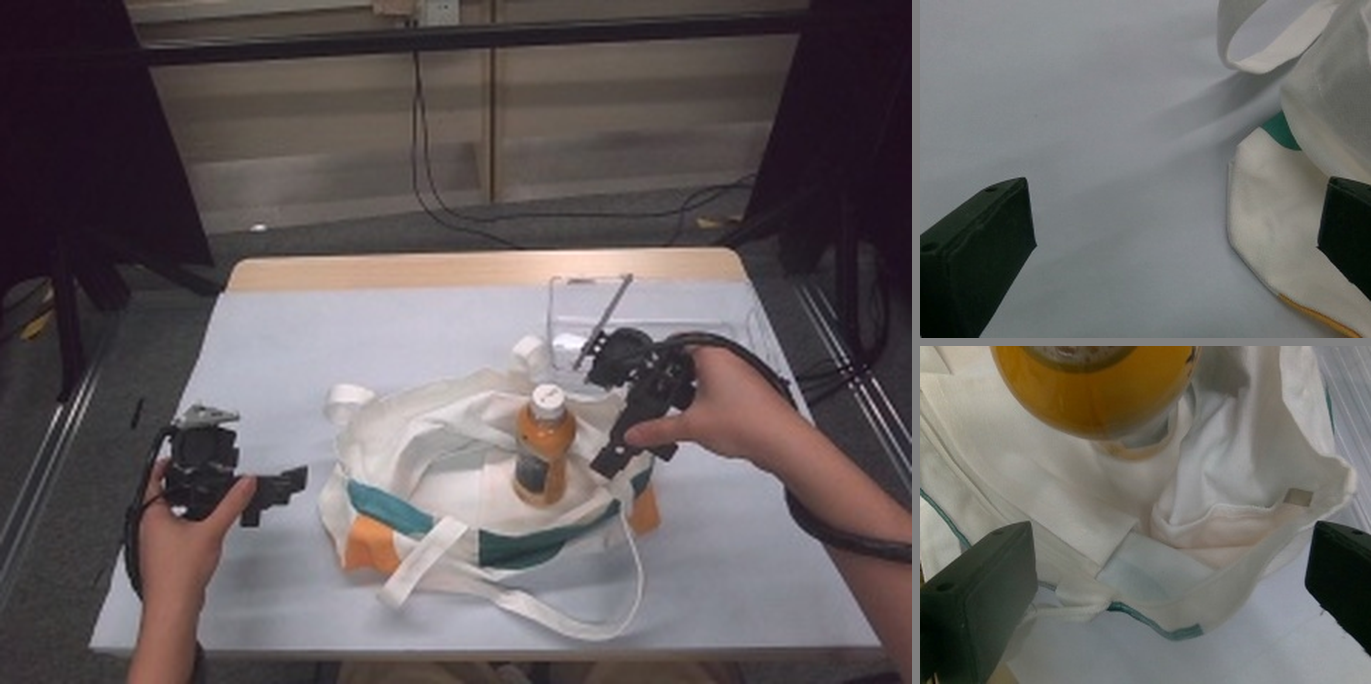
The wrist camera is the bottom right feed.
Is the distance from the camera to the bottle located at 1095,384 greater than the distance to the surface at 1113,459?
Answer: nope
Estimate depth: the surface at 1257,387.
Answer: 13.3 centimeters
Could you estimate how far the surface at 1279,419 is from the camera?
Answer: 12.6 centimeters
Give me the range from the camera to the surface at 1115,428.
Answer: 8.7 centimeters
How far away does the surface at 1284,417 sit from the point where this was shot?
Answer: 12.3 centimeters
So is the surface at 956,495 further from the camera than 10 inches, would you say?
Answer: nope
